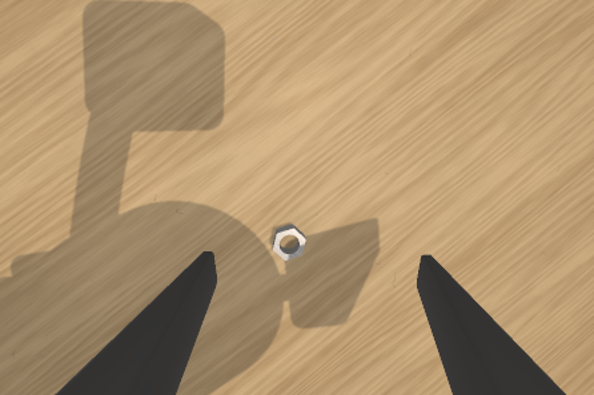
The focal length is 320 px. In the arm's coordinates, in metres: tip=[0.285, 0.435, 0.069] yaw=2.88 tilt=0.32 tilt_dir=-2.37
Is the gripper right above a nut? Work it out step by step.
Nut: pixel (293, 249)
Spot straight below the gripper: (307, 243)
Gap right in the image ≈ -0.006 m
Gap up in the image ≈ -0.001 m
Image right, in the arm's axes = (cos(yaw), sin(yaw)) = (cos(2.88), sin(2.88)) = (-0.966, 0.259)
Image up, in the arm's axes = (-sin(yaw), cos(yaw)) = (-0.259, -0.966)
Move = gap right · image right + gap up · image up = -0.006 · (-0.966, 0.259) + (-0.001) · (-0.259, -0.966) = (0.006, -0.001) m
New position = tip + move = (0.285, 0.435) + (0.006, -0.001) = (0.291, 0.434) m
Distance to move = √(0.006² + (-0.001)²) = 0.006 m
Lined up (within 0.02 m)? 0.006 < 0.02, so yes
